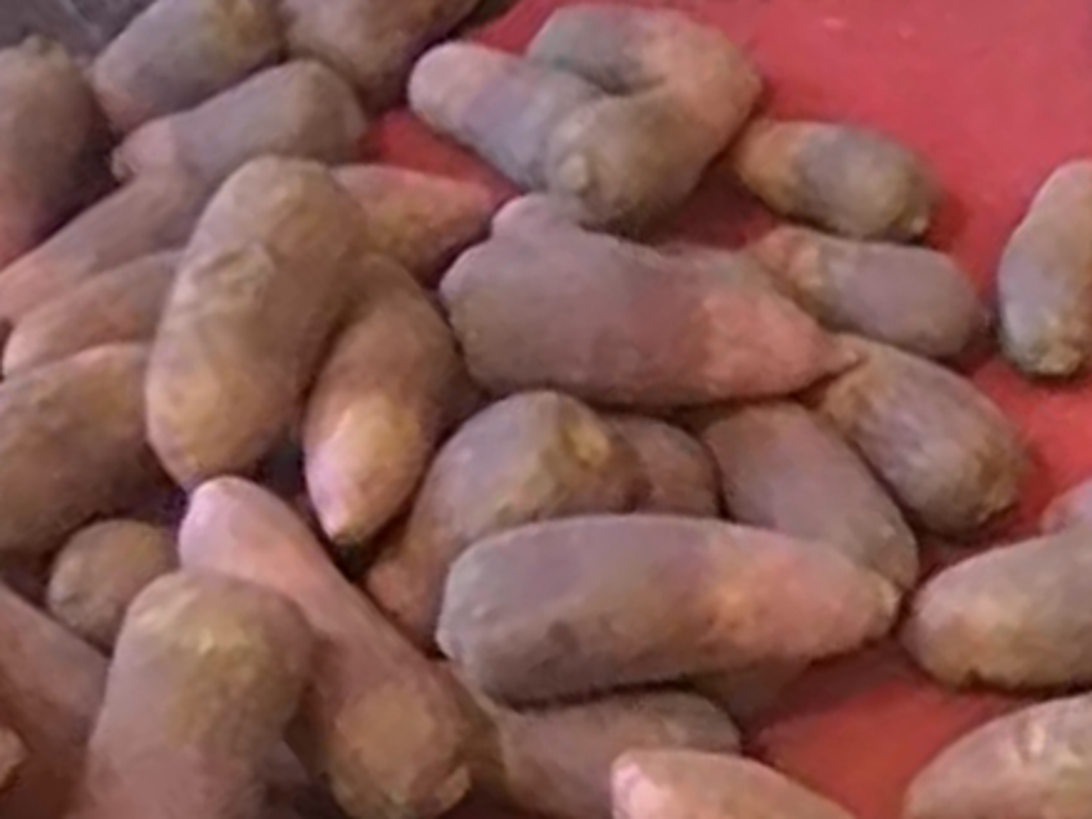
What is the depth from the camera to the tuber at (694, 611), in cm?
83.2
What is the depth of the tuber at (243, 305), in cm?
84.9
